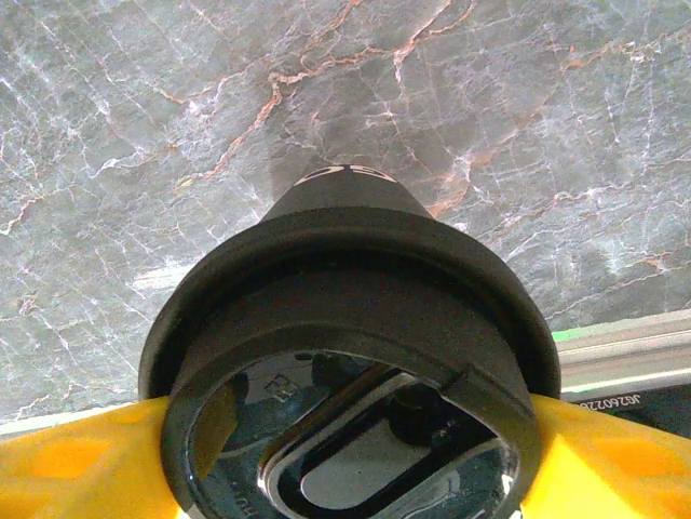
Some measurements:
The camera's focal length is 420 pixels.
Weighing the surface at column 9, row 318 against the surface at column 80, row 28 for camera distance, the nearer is the surface at column 80, row 28.
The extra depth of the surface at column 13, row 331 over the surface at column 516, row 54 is 4.9 centimeters.
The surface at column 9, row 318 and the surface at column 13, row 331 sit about 0.8 centimeters from each other.
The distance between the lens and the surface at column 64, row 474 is 7.0 centimeters.
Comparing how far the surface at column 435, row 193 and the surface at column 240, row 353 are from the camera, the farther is the surface at column 435, row 193.
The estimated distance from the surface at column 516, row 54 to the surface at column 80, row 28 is 16.3 centimeters.
